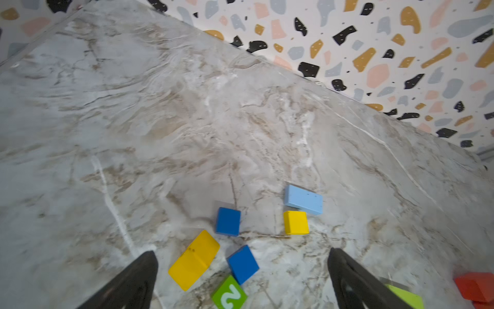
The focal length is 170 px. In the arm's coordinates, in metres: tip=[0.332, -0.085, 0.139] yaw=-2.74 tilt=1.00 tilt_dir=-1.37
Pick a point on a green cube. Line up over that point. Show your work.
Green cube: pixel (229, 297)
Where the gripper would land: (211, 265)
Gap right in the image: about 0.024 m
Gap up in the image: about -0.030 m
Image right, in the arm's axes = (cos(yaw), sin(yaw)) = (cos(-2.74), sin(-2.74)) = (-0.920, -0.391)
Image up, in the arm's axes = (-sin(yaw), cos(yaw)) = (0.391, -0.920)
Move = gap right * image right + gap up * image up = 0.024 * (-0.920, -0.391) + (-0.030) * (0.391, -0.920) = (-0.034, 0.018) m
Goal = tip + move = (0.332, -0.085) + (-0.034, 0.018) = (0.298, -0.067) m
Distance to move = sqrt((-0.034)^2 + 0.018^2) = 0.038 m
Lined up to begin with (within 0.02 m)? 0.038 >= 0.02, so no
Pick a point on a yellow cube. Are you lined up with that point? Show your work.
Yellow cube: pixel (296, 218)
Where the gripper would land: (211, 265)
Gap right in the image: about 0.122 m
Gap up in the image: about 0.055 m
Image right, in the arm's axes = (cos(yaw), sin(yaw)) = (cos(-2.74), sin(-2.74)) = (-0.920, -0.391)
Image up, in the arm's axes = (-sin(yaw), cos(yaw)) = (0.391, -0.920)
Move = gap right * image right + gap up * image up = 0.122 * (-0.920, -0.391) + 0.055 * (0.391, -0.920) = (-0.091, -0.098) m
Goal = tip + move = (0.332, -0.085) + (-0.091, -0.098) = (0.241, -0.183) m
Distance to move = sqrt((-0.091)^2 + (-0.098)^2) = 0.134 m
Lined up (within 0.02 m)? 0.134 >= 0.02, so no
